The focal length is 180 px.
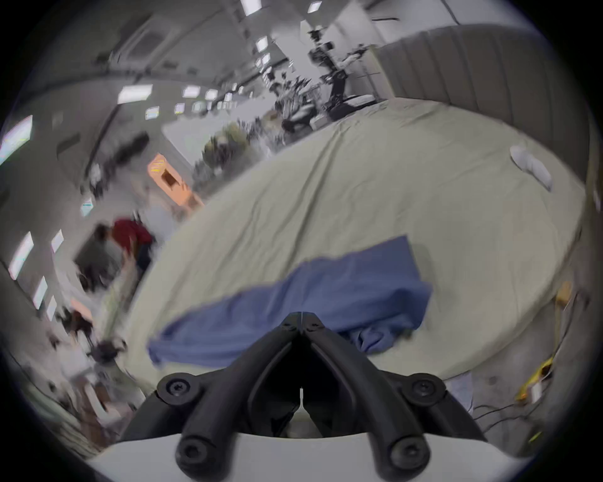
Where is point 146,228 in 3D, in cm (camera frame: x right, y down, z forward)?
(-196.6, -16.1, 170.9)

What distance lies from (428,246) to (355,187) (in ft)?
0.76

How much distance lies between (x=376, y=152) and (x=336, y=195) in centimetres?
20.5

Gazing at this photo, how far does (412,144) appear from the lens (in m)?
0.39

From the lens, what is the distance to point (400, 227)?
0.875ft

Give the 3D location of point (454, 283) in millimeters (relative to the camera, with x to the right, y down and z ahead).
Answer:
(195, 54, 168)

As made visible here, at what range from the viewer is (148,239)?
167.5 centimetres

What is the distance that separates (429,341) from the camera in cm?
14.9

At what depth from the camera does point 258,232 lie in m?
0.48

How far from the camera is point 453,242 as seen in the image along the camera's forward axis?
7.85 inches

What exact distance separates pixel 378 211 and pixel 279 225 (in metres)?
0.25

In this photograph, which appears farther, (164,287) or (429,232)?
(164,287)

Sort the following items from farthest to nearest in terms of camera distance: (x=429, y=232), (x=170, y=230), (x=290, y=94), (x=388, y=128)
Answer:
1. (x=290, y=94)
2. (x=170, y=230)
3. (x=388, y=128)
4. (x=429, y=232)

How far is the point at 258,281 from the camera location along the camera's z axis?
1.168 ft

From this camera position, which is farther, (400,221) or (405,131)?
(405,131)

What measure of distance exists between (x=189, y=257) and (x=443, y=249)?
85.1cm

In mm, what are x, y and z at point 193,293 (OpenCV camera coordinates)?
(-322, 157, 459)

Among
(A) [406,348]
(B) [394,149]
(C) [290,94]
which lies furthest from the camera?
(C) [290,94]

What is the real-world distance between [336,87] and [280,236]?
2582 mm

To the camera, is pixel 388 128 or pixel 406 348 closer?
pixel 406 348

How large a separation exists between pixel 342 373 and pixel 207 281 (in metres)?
0.51

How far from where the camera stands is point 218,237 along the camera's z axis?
635mm

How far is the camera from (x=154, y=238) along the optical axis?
5.826ft
